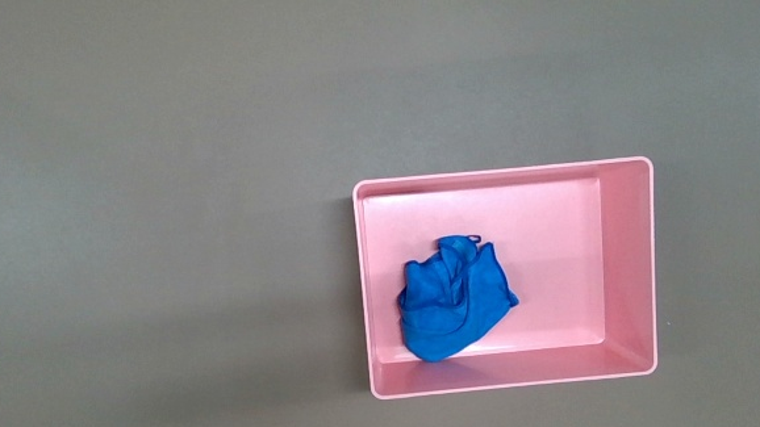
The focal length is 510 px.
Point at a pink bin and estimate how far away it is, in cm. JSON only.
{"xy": [571, 226], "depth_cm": 64.0}
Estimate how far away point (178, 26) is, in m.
0.61
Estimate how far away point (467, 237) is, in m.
0.64
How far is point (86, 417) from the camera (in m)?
0.67
